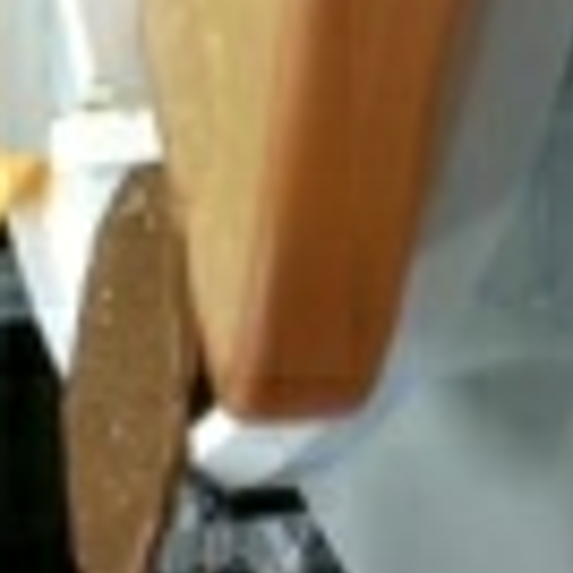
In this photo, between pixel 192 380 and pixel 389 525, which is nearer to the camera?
pixel 192 380

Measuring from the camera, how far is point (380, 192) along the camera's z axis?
100 millimetres

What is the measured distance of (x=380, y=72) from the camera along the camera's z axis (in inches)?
3.70

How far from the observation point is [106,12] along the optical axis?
6.96 inches

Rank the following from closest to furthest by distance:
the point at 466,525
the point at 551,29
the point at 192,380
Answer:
1. the point at 551,29
2. the point at 192,380
3. the point at 466,525

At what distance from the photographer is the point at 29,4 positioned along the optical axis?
0.791 feet

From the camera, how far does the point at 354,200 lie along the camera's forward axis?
0.327 ft

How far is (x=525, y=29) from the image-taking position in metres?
0.12

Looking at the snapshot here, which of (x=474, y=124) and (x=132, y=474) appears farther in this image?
(x=132, y=474)

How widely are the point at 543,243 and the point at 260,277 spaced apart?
0.317ft

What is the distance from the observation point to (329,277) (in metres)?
0.10

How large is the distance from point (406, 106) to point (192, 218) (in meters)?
0.04

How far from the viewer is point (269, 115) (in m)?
0.10

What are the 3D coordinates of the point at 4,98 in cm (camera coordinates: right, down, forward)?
(-5.4, -3.6, 25.0)

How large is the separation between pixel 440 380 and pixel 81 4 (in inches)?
6.65

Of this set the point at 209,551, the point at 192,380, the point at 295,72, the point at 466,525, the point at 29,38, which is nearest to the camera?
the point at 295,72

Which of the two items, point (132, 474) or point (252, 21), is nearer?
point (252, 21)

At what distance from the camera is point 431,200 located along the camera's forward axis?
12.9 cm

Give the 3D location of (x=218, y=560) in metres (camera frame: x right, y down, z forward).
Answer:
(-0.040, 0.161, 0.756)

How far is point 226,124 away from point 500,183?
0.03 metres

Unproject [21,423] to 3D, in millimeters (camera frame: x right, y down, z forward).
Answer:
(-182, 94, 887)
